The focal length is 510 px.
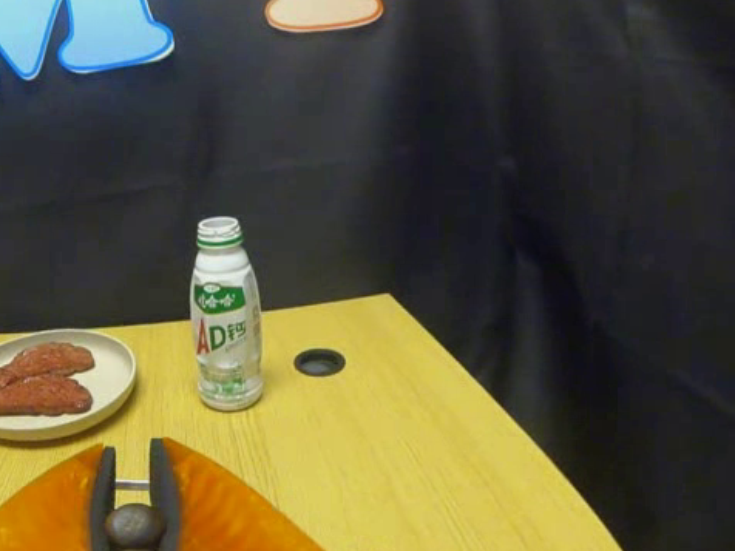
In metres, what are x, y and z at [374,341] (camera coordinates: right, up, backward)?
(0.011, -0.086, -0.584)

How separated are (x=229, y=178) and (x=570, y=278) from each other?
49.6 cm

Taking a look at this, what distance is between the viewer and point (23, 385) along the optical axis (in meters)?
0.399

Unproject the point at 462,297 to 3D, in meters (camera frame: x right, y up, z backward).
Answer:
(0.152, -0.038, -0.789)

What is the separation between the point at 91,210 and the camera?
0.547m

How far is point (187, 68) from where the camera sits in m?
0.535

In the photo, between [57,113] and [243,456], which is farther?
[57,113]

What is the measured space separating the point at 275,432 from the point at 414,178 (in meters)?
0.436

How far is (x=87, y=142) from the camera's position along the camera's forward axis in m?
0.519

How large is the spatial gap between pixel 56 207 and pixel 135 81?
0.689 feet

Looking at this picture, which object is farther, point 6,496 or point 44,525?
point 6,496

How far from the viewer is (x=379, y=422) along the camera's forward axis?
43.4cm

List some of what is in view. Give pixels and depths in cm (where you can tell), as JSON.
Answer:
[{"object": "orange plate", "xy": [235, 530]}, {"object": "spoon", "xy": [135, 525], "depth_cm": 8.8}, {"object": "wooden table", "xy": [433, 474], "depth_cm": 36.7}, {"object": "white drink bottle", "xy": [226, 317], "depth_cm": 39.3}]

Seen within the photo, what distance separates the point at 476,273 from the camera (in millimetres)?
785

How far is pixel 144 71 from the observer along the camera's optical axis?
517mm

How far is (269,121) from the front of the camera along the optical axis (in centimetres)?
59.3

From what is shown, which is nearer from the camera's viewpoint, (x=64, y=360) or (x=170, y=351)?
(x=64, y=360)

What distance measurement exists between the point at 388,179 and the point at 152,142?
12.38 inches
